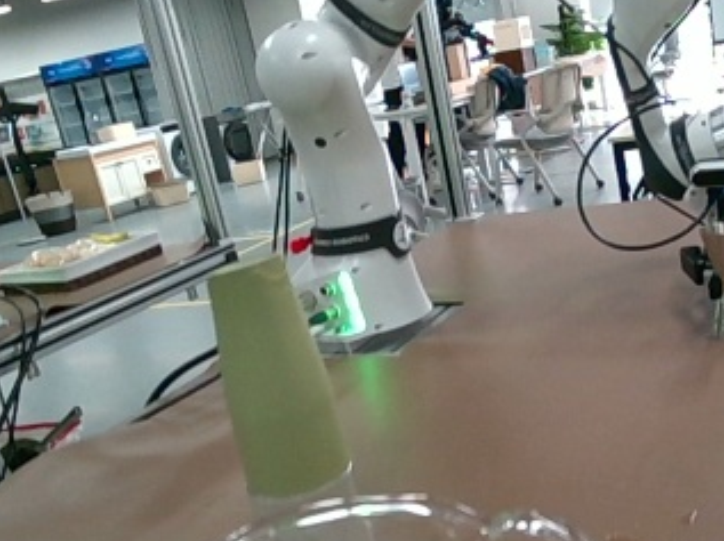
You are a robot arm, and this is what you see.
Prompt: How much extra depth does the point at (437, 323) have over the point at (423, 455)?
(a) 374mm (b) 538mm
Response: (a)

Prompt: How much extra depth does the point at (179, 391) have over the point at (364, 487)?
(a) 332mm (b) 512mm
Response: (a)

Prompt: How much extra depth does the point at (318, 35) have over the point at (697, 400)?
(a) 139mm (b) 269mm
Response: (b)

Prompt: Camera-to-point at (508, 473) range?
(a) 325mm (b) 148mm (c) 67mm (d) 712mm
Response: (d)

